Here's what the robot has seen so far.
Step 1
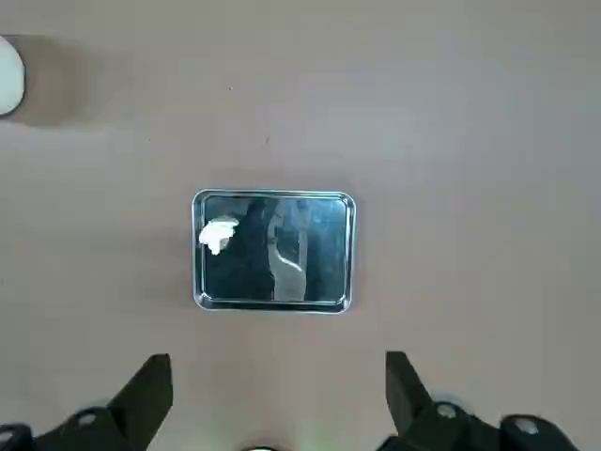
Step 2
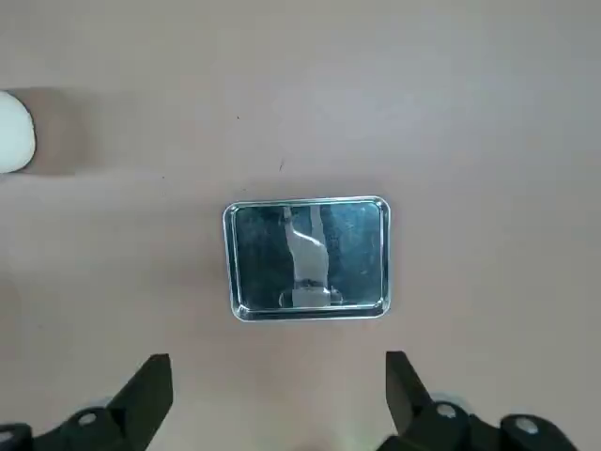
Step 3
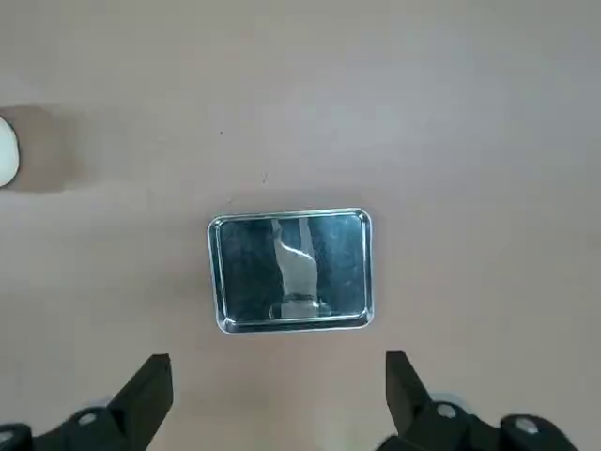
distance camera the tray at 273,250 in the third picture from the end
~610mm
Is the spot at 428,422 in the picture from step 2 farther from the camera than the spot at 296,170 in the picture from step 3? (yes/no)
no
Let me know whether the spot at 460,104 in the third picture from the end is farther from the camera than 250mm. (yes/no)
yes
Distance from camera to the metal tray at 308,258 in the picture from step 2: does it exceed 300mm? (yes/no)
yes
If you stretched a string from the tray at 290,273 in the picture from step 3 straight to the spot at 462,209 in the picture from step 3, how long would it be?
~302mm
